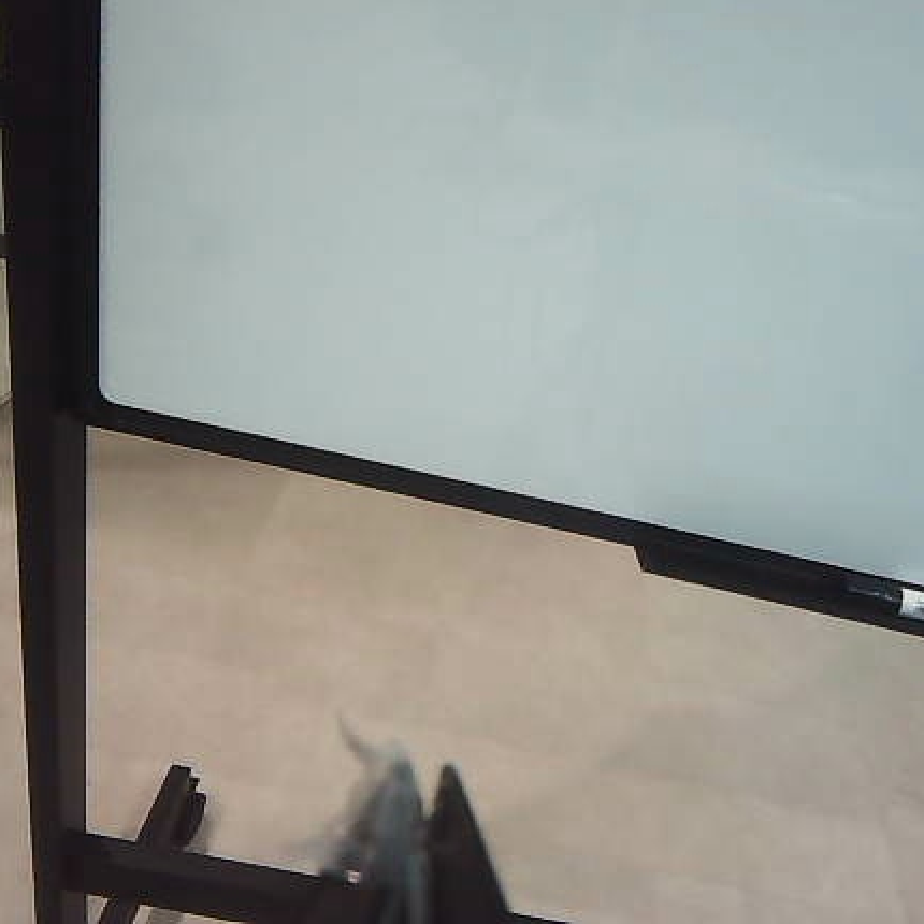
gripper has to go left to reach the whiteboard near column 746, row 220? No.
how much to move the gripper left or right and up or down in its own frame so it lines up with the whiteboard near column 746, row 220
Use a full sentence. To line the gripper up with the whiteboard near column 746, row 220 in its own frame, it should move 10.8 centimeters right and 5.6 centimeters down.
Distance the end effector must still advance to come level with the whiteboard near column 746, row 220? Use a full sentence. For the fingertips to be even with the whiteboard near column 746, row 220, the arm must advance 35.5 centimeters.
